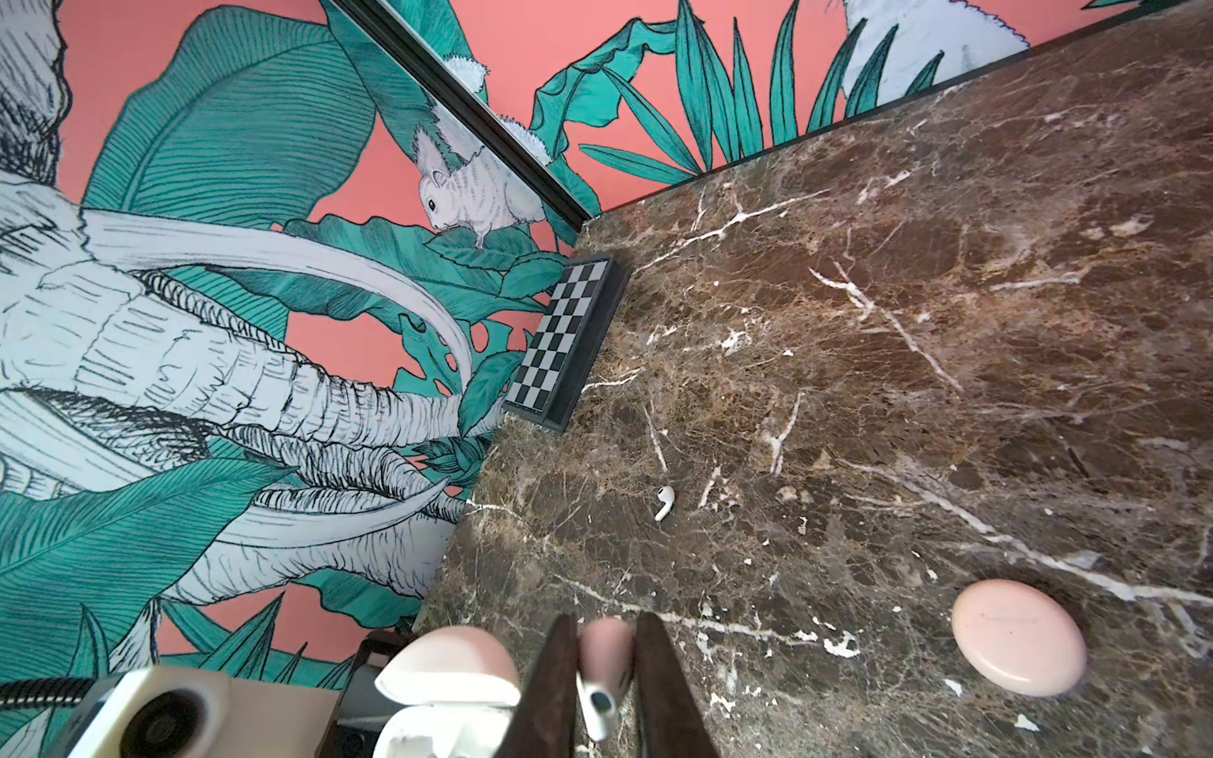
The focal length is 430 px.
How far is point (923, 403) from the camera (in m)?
0.30
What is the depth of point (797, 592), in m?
0.31
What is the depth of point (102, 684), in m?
0.15
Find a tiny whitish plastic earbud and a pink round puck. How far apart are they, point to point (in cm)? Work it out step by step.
Tiny whitish plastic earbud: pixel (667, 491), depth ≈ 40.9 cm
Pink round puck: pixel (1017, 635), depth ≈ 21.3 cm
Gap in the image plane ≈ 14.8 cm
Depth gap = 40.9 - 21.3 = 19.6 cm
Distance = √(gap in the image plane² + depth gap²) = √(14.8² + 19.6²) = 24.6 cm
